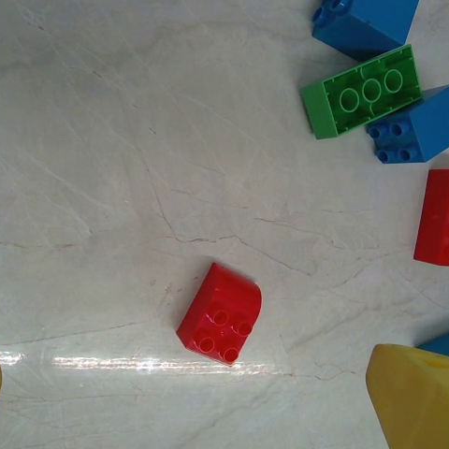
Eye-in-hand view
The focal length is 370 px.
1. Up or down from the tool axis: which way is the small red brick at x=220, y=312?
Down.
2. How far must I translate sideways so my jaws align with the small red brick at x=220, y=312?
2.1 centimeters right.
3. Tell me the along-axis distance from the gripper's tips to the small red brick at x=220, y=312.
8.9 centimeters.
